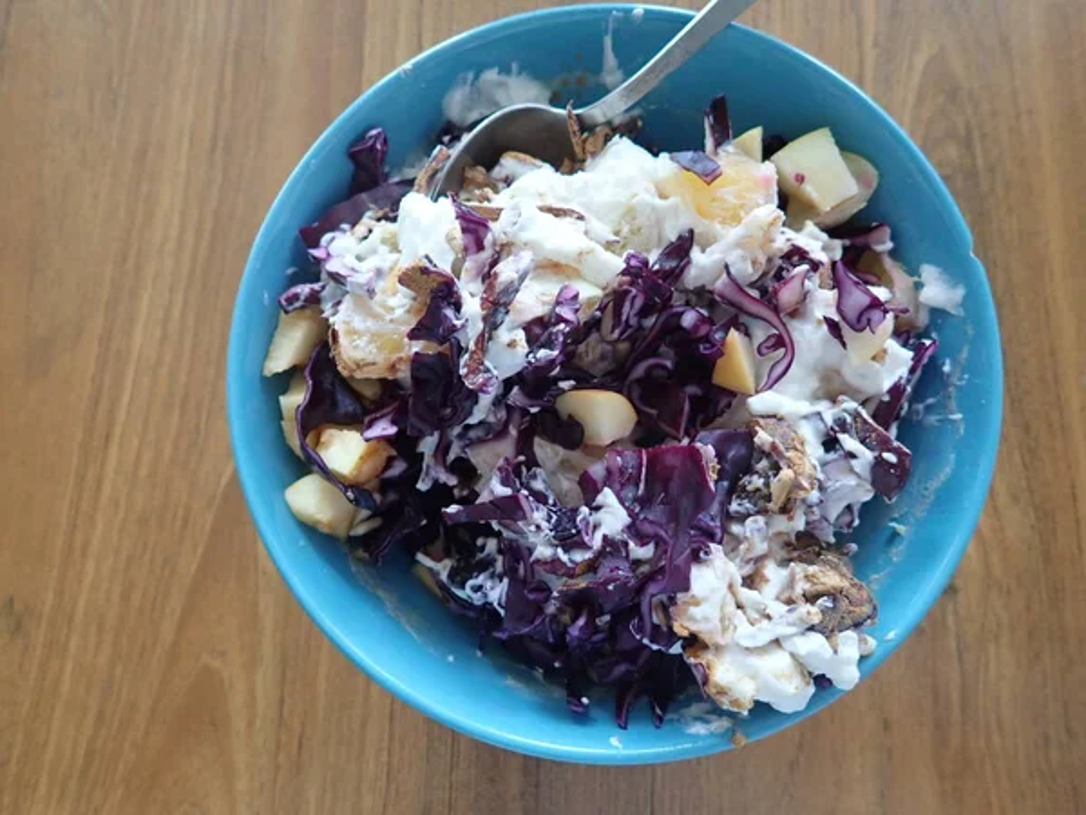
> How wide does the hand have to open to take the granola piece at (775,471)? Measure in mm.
15
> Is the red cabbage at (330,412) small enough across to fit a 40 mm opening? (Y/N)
Y
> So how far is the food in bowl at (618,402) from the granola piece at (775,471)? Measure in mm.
40
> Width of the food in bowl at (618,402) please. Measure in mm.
152
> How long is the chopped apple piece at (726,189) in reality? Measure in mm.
27
